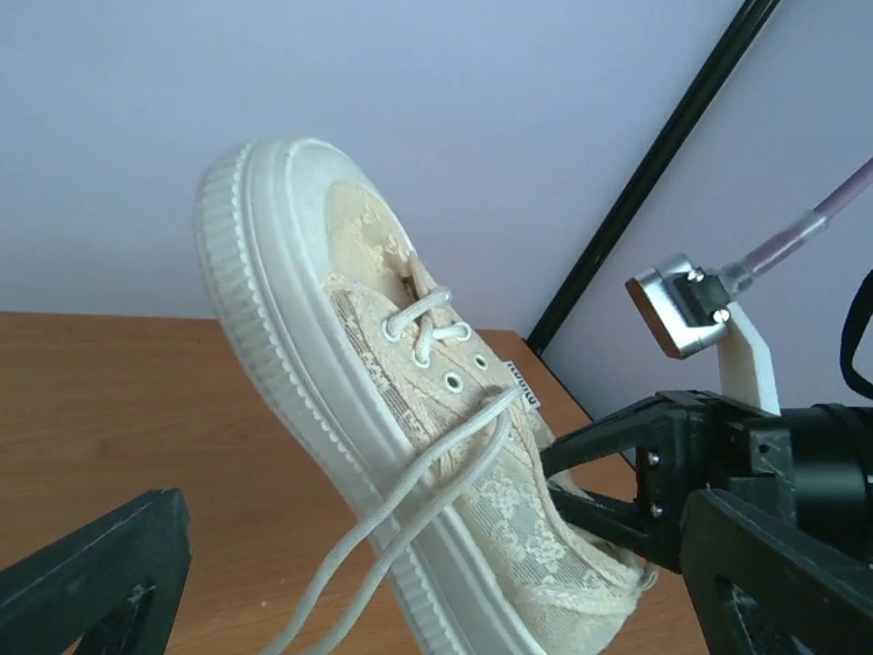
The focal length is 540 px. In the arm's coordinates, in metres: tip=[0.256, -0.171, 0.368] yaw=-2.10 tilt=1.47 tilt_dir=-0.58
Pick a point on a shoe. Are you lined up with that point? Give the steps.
Shoe: at (352, 344)
Going straight down, the gripper lands: below the picture
Offset right in the picture ≈ -0.018 m
Offset up in the picture ≈ 0.084 m
Picture right, in the arm's axes = (cos(yaw), sin(yaw)) = (cos(-2.10), sin(-2.10)) = (-0.505, -0.863)
Picture up, in the arm's axes = (-sin(yaw), cos(yaw)) = (0.863, -0.505)
Move = offset right * picture right + offset up * picture up = -0.018 * (-0.505, -0.863) + 0.084 * (0.863, -0.505) = (0.082, -0.027) m
Target = tip + move = (0.256, -0.171) + (0.082, -0.027) = (0.338, -0.198) m
Distance to move = sqrt(0.082^2 + (-0.027)^2) = 0.086 m
Lined up (within 0.02 m)? 0.086 >= 0.02, so no
